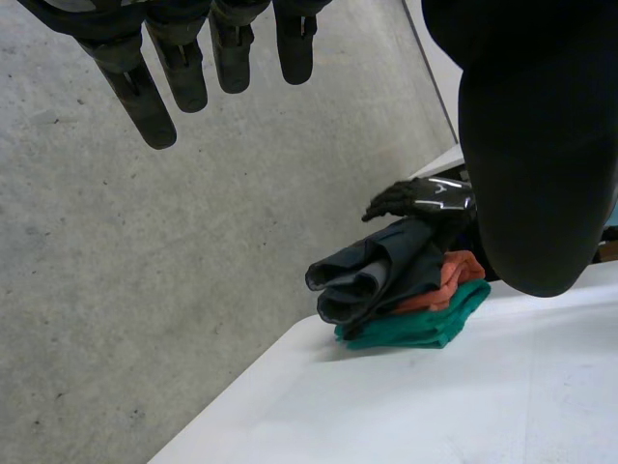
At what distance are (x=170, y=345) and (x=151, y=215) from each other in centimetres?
24.5

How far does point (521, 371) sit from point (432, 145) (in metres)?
1.88

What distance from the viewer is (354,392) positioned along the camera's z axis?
528mm

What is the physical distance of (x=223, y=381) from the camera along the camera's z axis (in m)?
0.74

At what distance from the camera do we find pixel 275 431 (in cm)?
52.1

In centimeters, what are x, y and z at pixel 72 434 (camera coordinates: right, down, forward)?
(-33.8, 28.4, 53.5)

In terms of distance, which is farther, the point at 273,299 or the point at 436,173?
the point at 436,173

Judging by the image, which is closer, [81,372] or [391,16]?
[81,372]

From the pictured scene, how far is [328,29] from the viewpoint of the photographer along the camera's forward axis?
1.49 metres

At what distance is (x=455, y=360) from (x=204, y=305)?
0.48 meters

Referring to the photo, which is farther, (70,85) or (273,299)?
(273,299)

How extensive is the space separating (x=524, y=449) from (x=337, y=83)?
1343mm

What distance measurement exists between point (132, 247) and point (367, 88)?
1.30 metres

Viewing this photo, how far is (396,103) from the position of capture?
186.7 cm

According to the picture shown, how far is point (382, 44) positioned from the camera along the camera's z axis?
193.0cm

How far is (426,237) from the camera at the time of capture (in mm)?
564

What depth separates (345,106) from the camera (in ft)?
4.71

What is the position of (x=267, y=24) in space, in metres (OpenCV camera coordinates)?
(-0.132, -0.660, 1.180)

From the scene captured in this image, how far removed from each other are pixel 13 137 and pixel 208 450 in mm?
555

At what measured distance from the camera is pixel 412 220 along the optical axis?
0.57m

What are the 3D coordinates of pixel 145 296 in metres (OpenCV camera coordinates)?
(-0.291, 0.108, 0.667)

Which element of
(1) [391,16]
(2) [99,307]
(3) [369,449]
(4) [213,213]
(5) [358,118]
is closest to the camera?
(3) [369,449]

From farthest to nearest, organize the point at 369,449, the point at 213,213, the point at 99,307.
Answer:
1. the point at 213,213
2. the point at 99,307
3. the point at 369,449
